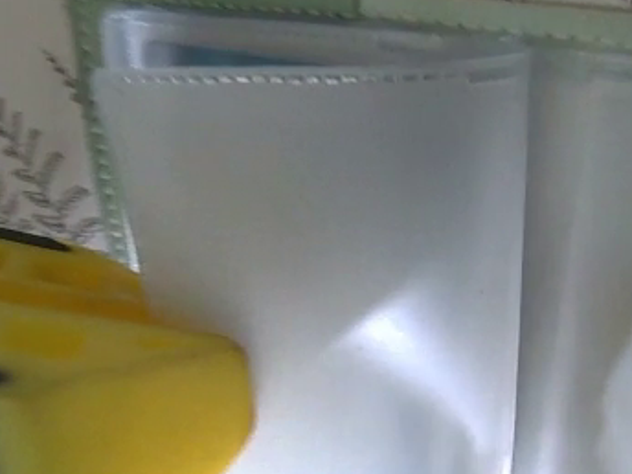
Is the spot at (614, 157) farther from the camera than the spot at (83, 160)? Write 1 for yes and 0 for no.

0

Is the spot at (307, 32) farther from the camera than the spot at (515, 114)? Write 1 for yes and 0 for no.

1

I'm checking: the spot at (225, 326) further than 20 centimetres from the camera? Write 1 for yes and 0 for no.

0

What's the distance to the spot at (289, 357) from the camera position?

around 10.0 centimetres

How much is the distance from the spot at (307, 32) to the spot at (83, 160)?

around 7.0 centimetres

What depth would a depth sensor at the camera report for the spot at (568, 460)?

around 9.6 centimetres

